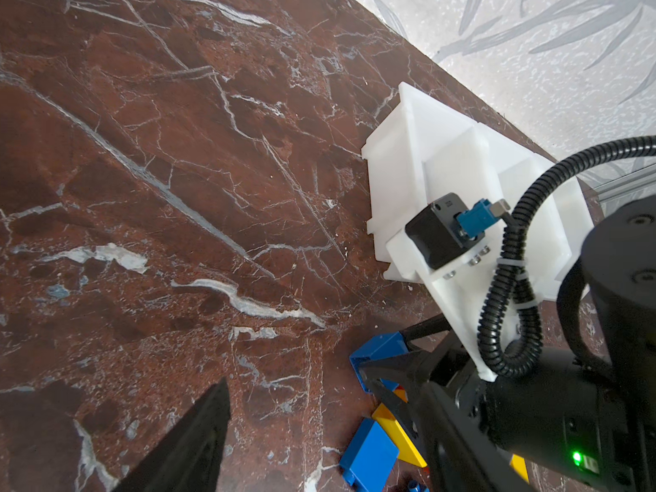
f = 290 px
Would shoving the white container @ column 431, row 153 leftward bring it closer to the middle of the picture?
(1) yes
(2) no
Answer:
(1) yes
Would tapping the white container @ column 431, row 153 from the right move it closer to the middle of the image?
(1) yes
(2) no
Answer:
(1) yes
